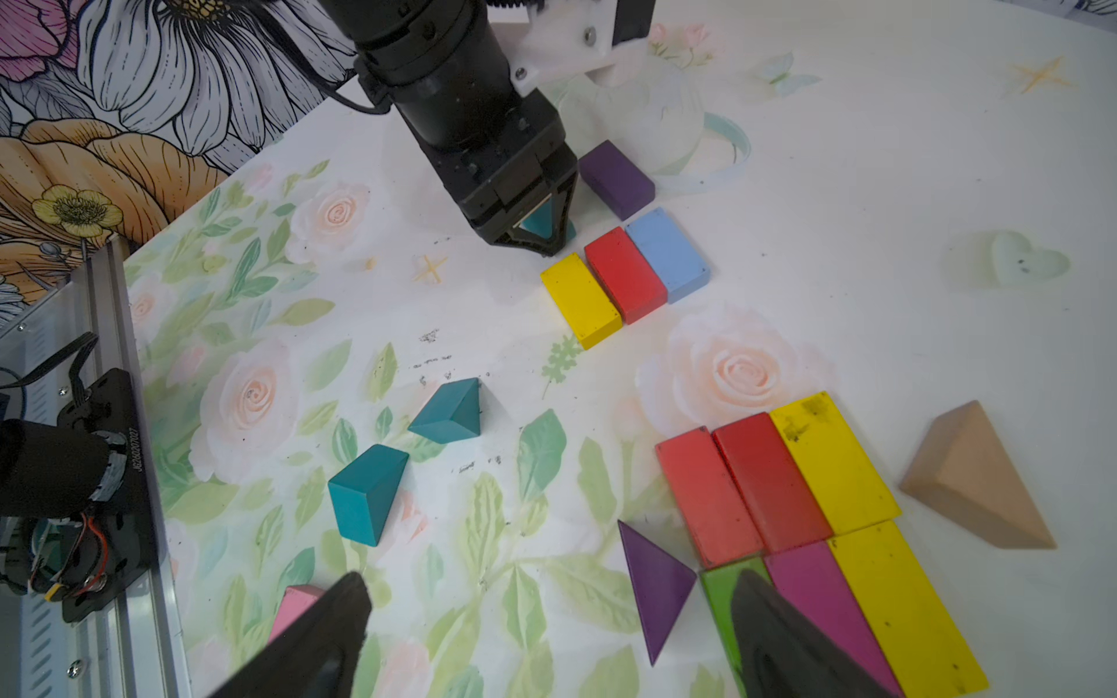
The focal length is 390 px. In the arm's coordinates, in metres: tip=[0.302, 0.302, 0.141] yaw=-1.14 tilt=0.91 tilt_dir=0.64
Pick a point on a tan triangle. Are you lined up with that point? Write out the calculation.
Tan triangle: pixel (978, 483)
Going straight down, the gripper lands at: (613, 569)
Gap right in the picture: about 0.156 m
Gap up in the picture: about 0.033 m
Picture right, in the arm's axes = (cos(yaw), sin(yaw)) = (cos(-1.14), sin(-1.14)) = (0.418, -0.909)
Picture up, in the arm's axes = (-sin(yaw), cos(yaw)) = (0.909, 0.418)
Move = gap right * picture right + gap up * picture up = 0.156 * (0.418, -0.909) + 0.033 * (0.909, 0.418) = (0.095, -0.128) m
New position = tip + move = (0.302, 0.302) + (0.095, -0.128) = (0.397, 0.174) m
Distance to move = sqrt(0.095^2 + (-0.128)^2) = 0.159 m
Lined up (within 0.02 m)? 0.159 >= 0.02, so no
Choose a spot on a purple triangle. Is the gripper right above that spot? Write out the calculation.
Purple triangle: pixel (656, 588)
Going straight down, the gripper lands at: (613, 569)
Gap right in the picture: about 0.023 m
Gap up in the picture: about -0.006 m
Picture right, in the arm's axes = (cos(yaw), sin(yaw)) = (cos(-1.14), sin(-1.14)) = (0.418, -0.909)
Picture up, in the arm's axes = (-sin(yaw), cos(yaw)) = (0.909, 0.418)
Move = gap right * picture right + gap up * picture up = 0.023 * (0.418, -0.909) + (-0.006) * (0.909, 0.418) = (0.004, -0.023) m
New position = tip + move = (0.302, 0.302) + (0.004, -0.023) = (0.306, 0.279) m
Distance to move = sqrt(0.004^2 + (-0.023)^2) = 0.023 m
Lined up (within 0.02 m)? 0.023 >= 0.02, so no
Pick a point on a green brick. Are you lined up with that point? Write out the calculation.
Green brick: pixel (719, 585)
Going straight down, the gripper lands at: (613, 569)
Gap right in the picture: about 0.050 m
Gap up in the picture: about -0.006 m
Picture right, in the arm's axes = (cos(yaw), sin(yaw)) = (cos(-1.14), sin(-1.14)) = (0.418, -0.909)
Picture up, in the arm's axes = (-sin(yaw), cos(yaw)) = (0.909, 0.418)
Move = gap right * picture right + gap up * picture up = 0.050 * (0.418, -0.909) + (-0.006) * (0.909, 0.418) = (0.015, -0.048) m
New position = tip + move = (0.302, 0.302) + (0.015, -0.048) = (0.317, 0.254) m
Distance to move = sqrt(0.015^2 + (-0.048)^2) = 0.050 m
Lined up (within 0.02 m)? 0.050 >= 0.02, so no
